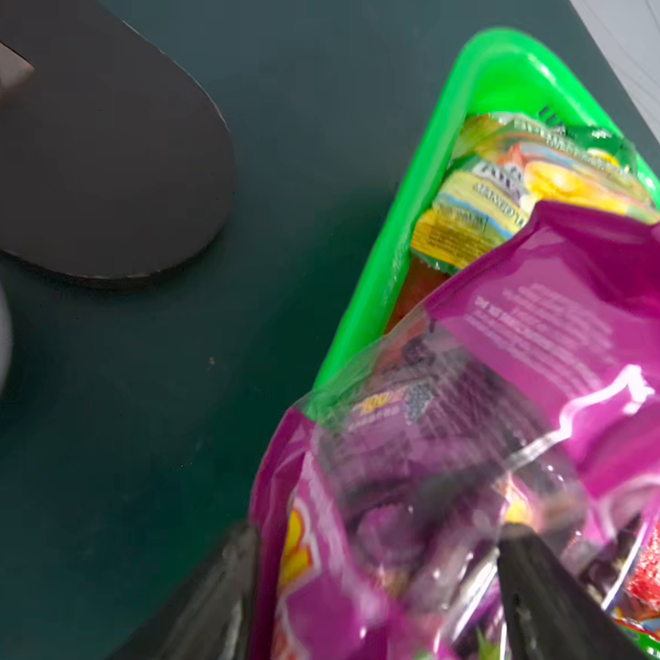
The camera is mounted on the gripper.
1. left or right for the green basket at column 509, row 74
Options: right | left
right
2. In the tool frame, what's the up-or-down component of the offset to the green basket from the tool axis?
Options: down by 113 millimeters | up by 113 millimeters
up by 113 millimeters
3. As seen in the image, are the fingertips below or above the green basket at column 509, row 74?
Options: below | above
below
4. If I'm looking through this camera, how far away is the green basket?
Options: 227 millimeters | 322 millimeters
227 millimeters
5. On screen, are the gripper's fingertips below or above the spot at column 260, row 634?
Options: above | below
above
